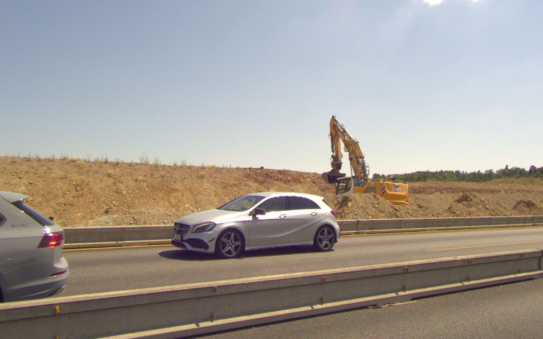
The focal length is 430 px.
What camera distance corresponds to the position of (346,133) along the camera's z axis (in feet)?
114

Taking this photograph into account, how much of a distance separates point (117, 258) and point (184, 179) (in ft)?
124

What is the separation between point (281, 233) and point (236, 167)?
38.0 meters

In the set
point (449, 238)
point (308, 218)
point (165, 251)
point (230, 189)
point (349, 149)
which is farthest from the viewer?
point (230, 189)

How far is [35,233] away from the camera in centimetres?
437

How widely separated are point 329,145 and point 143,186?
1710 cm

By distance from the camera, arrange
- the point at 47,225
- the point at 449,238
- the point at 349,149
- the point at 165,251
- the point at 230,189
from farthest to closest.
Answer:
the point at 230,189
the point at 349,149
the point at 449,238
the point at 165,251
the point at 47,225

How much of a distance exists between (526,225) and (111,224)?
20146 millimetres

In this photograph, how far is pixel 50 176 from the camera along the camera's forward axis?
35.0 metres

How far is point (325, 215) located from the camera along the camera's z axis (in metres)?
10.8

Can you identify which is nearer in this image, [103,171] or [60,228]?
[60,228]

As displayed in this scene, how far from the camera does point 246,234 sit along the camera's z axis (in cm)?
942

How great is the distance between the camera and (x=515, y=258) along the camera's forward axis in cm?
770

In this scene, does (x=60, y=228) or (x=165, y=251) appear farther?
(x=165, y=251)

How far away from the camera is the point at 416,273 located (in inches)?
247

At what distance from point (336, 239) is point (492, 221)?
1246cm

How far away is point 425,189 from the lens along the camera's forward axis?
62230mm

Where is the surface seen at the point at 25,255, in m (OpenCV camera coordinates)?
(-2.55, 0.85, 4.24)

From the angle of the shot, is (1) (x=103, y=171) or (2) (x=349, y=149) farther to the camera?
(1) (x=103, y=171)

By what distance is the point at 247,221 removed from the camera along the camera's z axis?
9.53 metres

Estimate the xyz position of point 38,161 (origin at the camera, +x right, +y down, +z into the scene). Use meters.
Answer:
(-20.44, -0.70, 36.26)

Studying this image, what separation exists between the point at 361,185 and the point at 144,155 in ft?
74.7

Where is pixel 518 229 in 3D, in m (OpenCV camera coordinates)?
(9.88, 2.32, 17.58)
